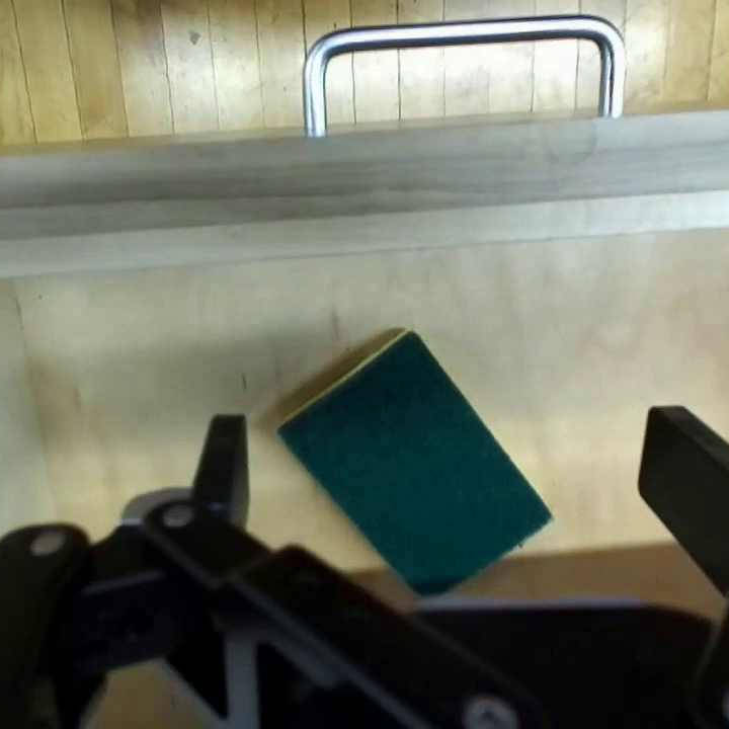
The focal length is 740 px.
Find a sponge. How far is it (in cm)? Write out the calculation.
Position in the image: (416, 467)
Edge pixels: (333, 365), (485, 567)
Span in the image = sqrt((485 - 333)^2 + (567 - 365)^2) = 253 px
True span ≈ 11.1 cm
Distance = focal length * true span / span in the image = 740 * 11.1 / 253 = 32.5 cm
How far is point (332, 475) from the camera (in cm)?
30.3
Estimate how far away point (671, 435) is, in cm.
14.6
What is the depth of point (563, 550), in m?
0.345
